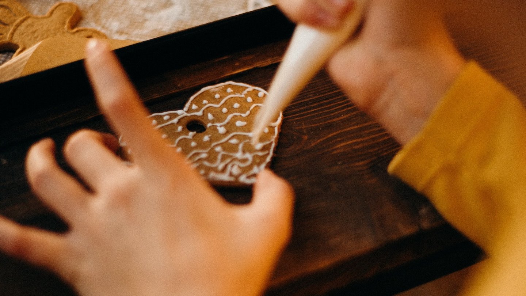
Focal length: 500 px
**depth from camera for the gingerbread cookie at (221, 133)
Use cm. Roughly is fine.**
I'd say 27 centimetres.

**quick q: point (175, 50) farther from cam than point (334, 179)? Answer yes or no.**
yes

**Of point (281, 158) and point (302, 38), which one is farther from the camera?**
Point (281, 158) is deeper.

**Report the point-to-point distance between point (175, 50) and the gingerbread cookie at (221, 133). Use cm. Roughly is fine.**
6 centimetres

**what is distance between point (302, 38) and point (281, 158)
Use cm. Roughly is fine.**
About 7 centimetres.

